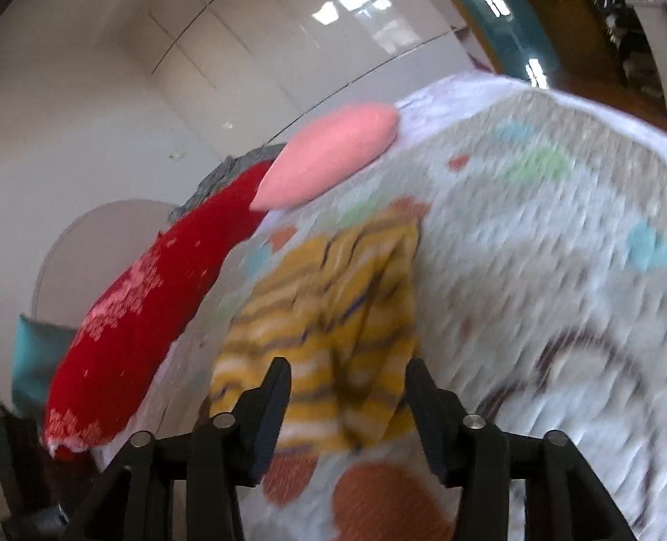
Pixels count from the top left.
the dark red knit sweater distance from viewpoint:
not in the image
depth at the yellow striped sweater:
18.7cm
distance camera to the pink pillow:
60.0cm
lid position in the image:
not visible
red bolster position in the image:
(x=147, y=321)
